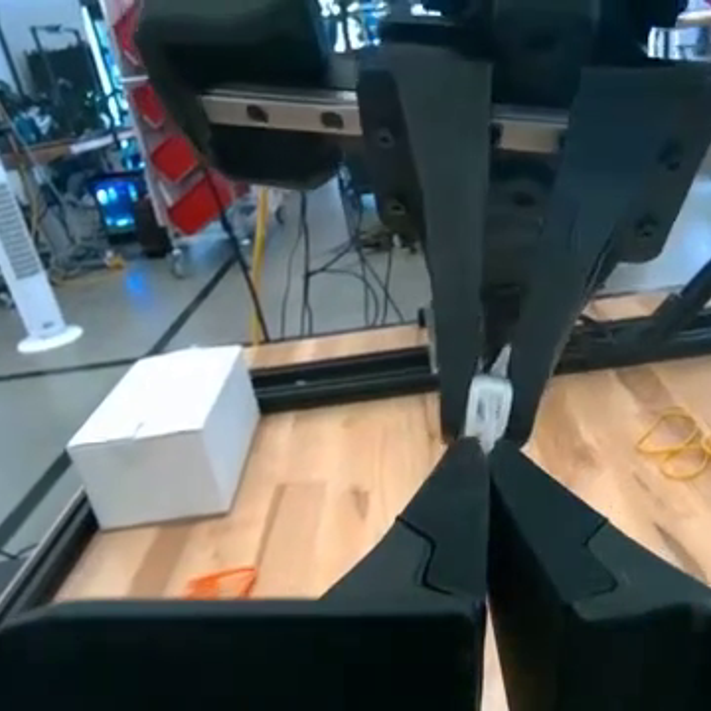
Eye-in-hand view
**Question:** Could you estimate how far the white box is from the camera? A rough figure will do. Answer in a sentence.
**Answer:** The camera is separated from the white box by 47 centimeters.

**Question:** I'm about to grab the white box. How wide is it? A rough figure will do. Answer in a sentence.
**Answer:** Width-wise, the white box comes in at 16 centimeters.

